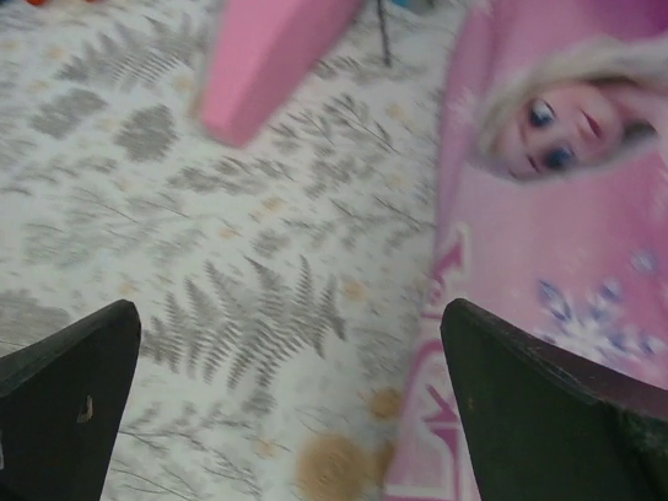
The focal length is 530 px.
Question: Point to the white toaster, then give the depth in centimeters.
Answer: no white toaster in view

